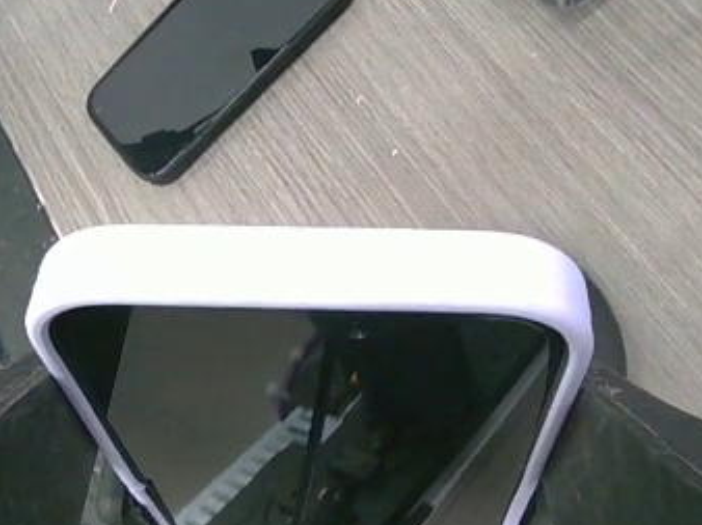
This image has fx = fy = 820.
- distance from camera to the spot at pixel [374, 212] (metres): 0.384
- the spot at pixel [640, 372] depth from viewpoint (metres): 0.333
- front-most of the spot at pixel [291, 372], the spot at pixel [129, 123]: spot at pixel [291, 372]
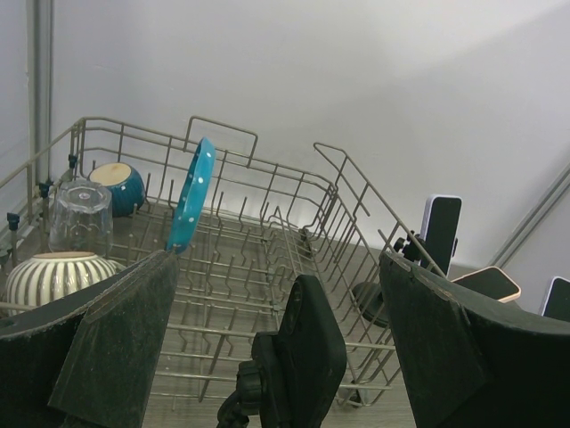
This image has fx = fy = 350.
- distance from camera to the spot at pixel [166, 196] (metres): 0.762
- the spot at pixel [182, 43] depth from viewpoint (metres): 0.618
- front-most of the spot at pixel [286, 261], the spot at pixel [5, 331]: spot at pixel [5, 331]
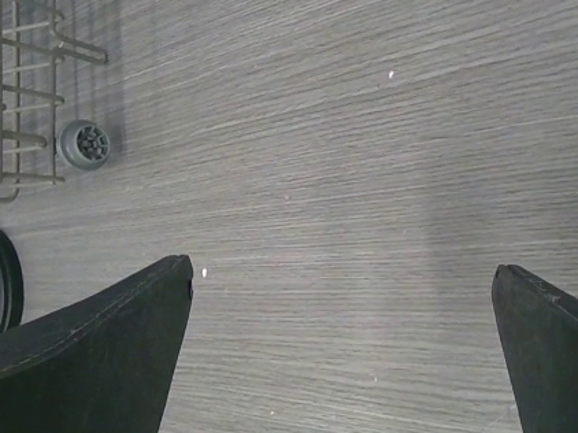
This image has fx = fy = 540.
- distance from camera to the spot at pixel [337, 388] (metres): 0.290
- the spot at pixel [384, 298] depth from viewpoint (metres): 0.271
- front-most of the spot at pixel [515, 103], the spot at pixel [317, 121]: spot at pixel [515, 103]
